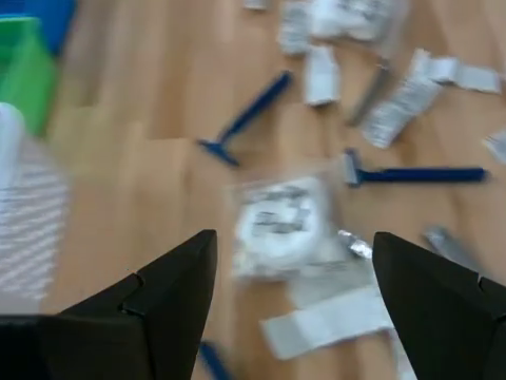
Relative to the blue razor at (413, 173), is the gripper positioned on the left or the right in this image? Left.
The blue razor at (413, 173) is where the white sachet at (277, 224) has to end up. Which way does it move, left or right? Right.
